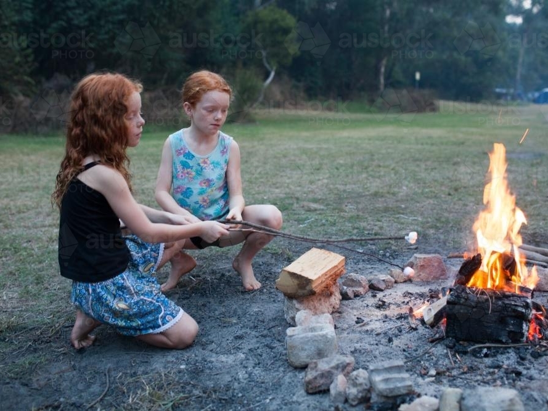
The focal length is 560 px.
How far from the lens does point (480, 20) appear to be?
4149cm

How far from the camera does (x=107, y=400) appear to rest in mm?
2254

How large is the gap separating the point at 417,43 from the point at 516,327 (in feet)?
122

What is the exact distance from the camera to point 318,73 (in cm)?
3247

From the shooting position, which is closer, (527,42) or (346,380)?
(346,380)

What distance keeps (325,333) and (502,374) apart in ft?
2.32

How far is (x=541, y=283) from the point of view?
123 inches

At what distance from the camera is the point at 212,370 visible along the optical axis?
8.04ft

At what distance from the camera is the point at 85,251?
255 cm

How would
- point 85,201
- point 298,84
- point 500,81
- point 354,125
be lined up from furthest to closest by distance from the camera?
1. point 500,81
2. point 298,84
3. point 354,125
4. point 85,201

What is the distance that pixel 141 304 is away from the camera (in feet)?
8.58

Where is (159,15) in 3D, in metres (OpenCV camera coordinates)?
(-3.83, -6.36, 18.58)

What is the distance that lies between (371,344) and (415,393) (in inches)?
18.8

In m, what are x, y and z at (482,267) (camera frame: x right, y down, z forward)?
(1.01, 0.30, 2.71)

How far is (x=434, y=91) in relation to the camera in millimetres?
30369

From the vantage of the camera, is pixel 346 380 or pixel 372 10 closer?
pixel 346 380

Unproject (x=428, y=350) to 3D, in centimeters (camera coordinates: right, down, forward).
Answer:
(66, 62, 240)

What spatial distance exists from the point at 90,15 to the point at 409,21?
23064mm

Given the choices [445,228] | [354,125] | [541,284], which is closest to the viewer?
[541,284]

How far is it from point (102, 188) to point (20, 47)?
14.2 meters

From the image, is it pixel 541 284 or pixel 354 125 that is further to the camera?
pixel 354 125

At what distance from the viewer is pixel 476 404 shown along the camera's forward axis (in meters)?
1.87

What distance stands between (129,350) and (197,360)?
38cm
